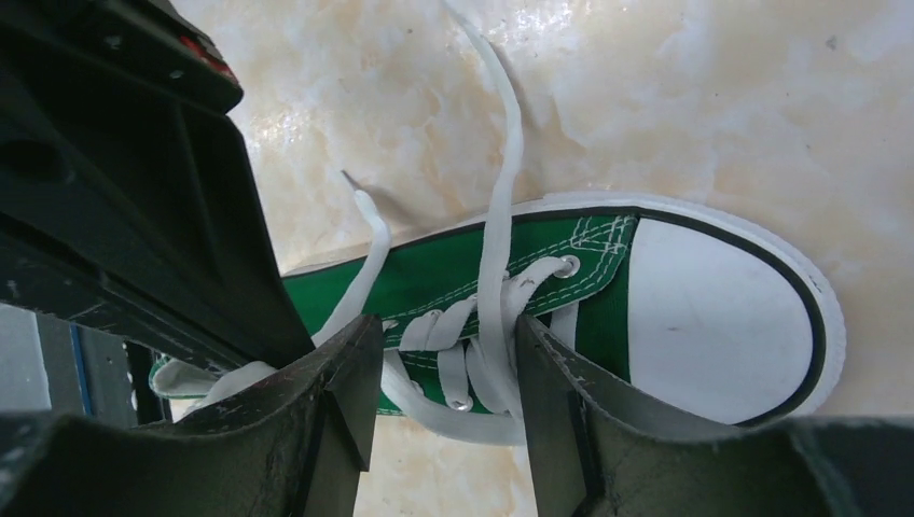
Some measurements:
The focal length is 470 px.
- How far are the tips of the gripper jaws from the shoe @ (x=677, y=295)? Report lengths in centimetres. A rough figure will do. Number only.
= 7
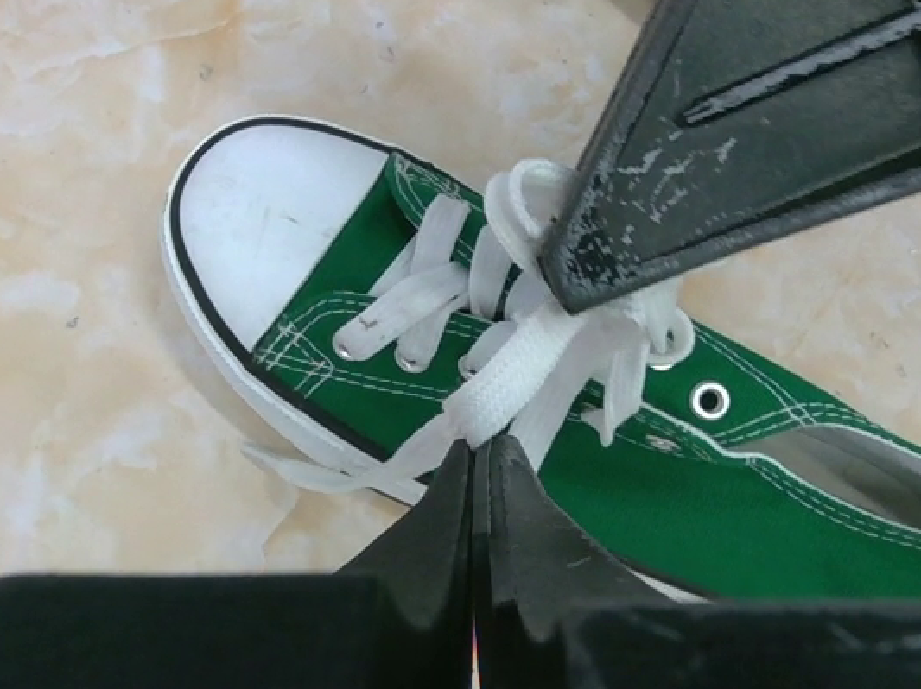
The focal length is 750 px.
- How far are the tips of the gripper jaws from the shoe @ (x=381, y=323)? Report lengths in centimetres. A rough figure will do. Number only.
= 5
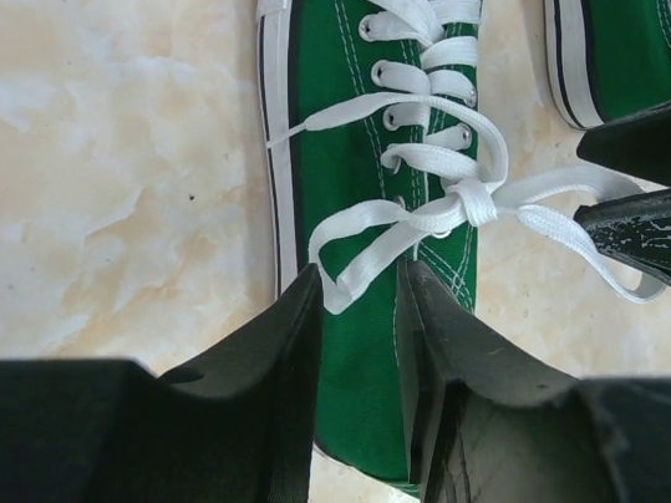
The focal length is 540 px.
- How far are the tips of the gripper jaws from the shoe @ (x=630, y=61)? Report lengths in centimetres. A rough figure will do. Number only.
= 19
